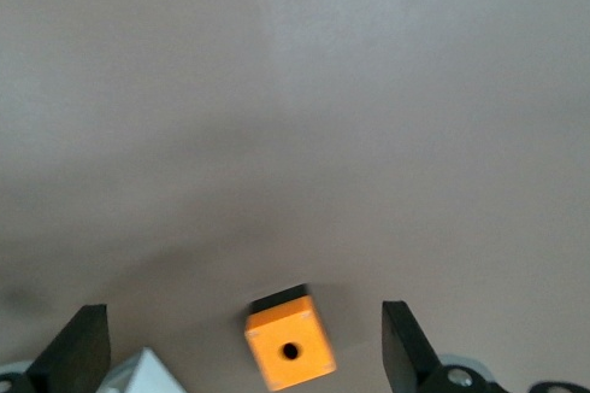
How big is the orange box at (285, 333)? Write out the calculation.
Physical span ≈ 9.9 cm
Edges: (270, 295), (304, 382)
Span in pixels = √((304 − 270)² + (382 − 295)²) = 93 px
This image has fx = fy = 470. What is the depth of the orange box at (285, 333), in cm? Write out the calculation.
Distance from the camera = focal length × physical span / span in pixels = 470 × 9.9 / 93 = 50.0 cm
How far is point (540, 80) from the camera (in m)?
0.503
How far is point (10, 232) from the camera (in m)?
0.548
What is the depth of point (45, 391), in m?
0.113
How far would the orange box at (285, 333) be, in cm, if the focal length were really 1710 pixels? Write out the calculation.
Distance from the camera = focal length × physical span / span in pixels = 1710 × 9.9 / 93 = 182.0 cm
